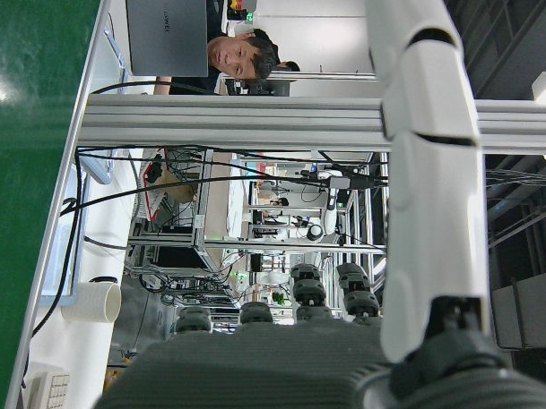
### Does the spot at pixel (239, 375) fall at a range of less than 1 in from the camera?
No.

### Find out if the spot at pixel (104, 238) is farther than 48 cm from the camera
Yes.

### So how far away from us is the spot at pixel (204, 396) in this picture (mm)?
70

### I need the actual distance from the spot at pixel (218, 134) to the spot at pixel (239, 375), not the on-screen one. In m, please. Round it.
0.44

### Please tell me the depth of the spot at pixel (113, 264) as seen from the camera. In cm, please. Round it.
111

